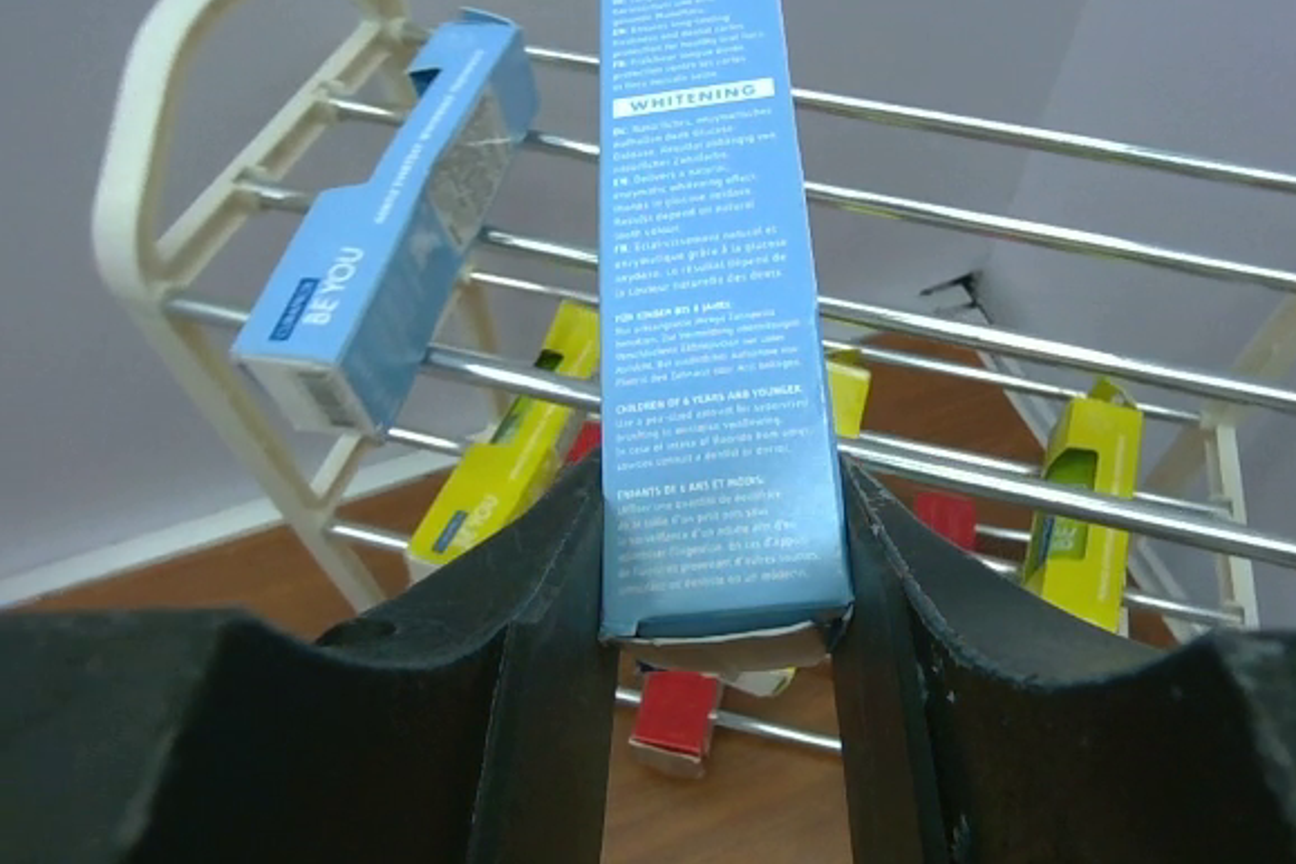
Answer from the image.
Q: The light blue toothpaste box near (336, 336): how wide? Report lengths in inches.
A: 1.9 inches
